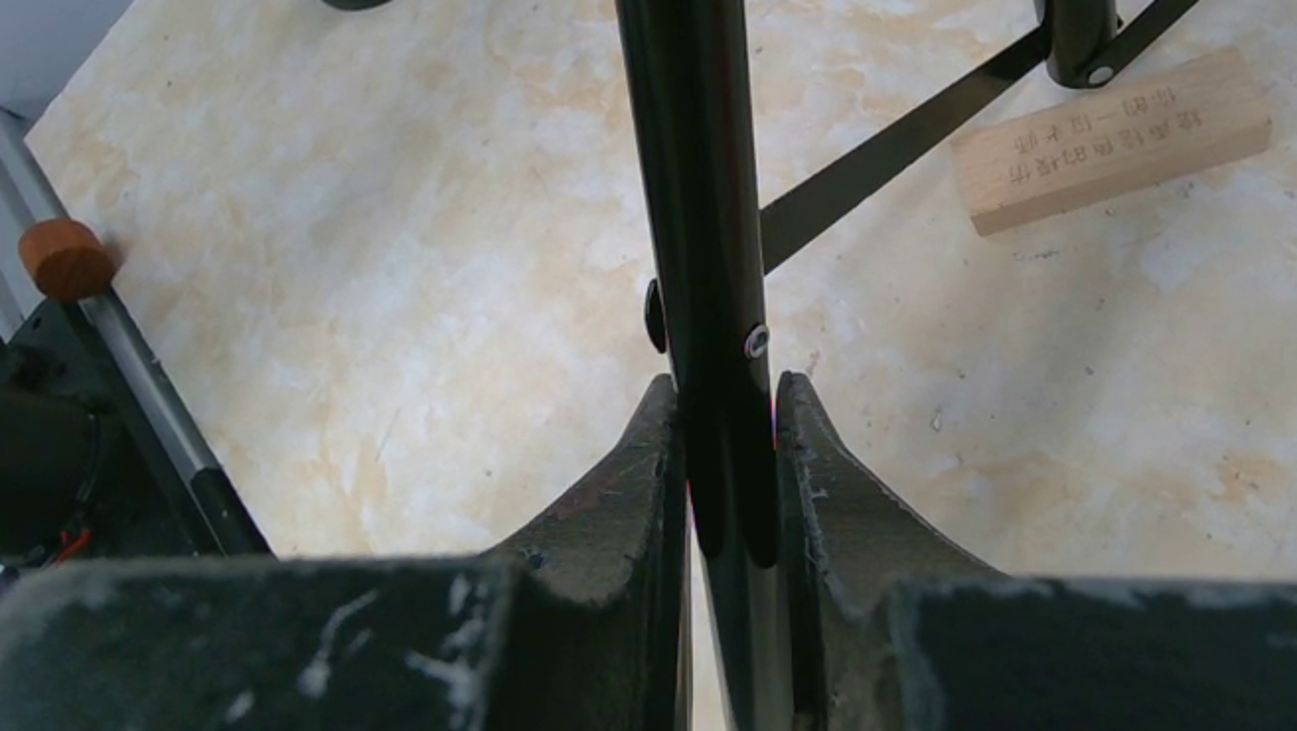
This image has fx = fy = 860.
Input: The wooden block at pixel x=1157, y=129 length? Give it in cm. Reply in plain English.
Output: Measured along its longest side, the wooden block at pixel x=1157, y=129 is about 7.6 cm.
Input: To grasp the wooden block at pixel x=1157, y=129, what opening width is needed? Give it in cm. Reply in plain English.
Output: Width-wise, the wooden block at pixel x=1157, y=129 comes in at 2.6 cm.
